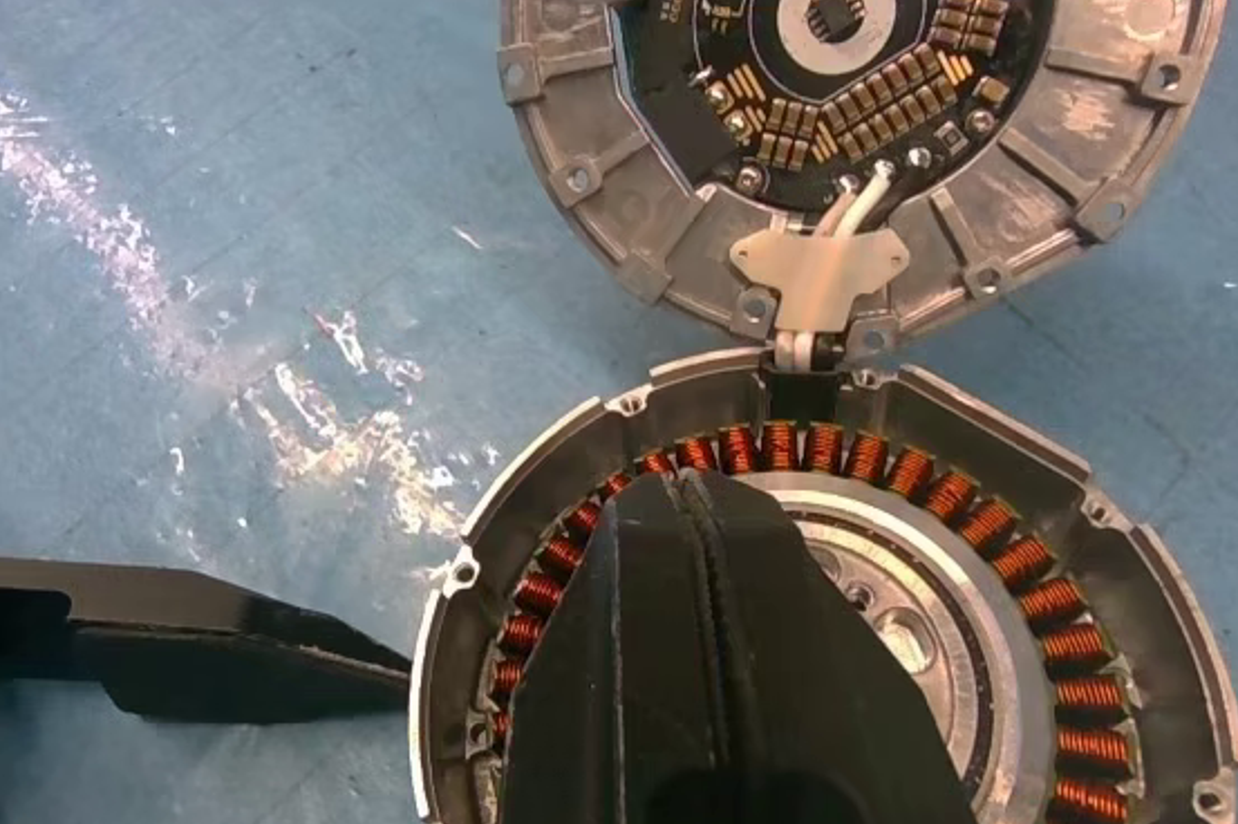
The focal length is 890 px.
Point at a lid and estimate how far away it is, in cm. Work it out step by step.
Position in the image: (833, 99)
Endpoints: (518, 115), (1187, 115)
Size in pixels = 1187 - 518 = 669 px
Physical size ≈ 9.1 cm
Distance = focal length · physical size / size in pixels = 890 · 9.1 / 669 = 12.1 cm
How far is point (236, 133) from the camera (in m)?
0.23
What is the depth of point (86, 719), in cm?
15.5
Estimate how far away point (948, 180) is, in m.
0.12
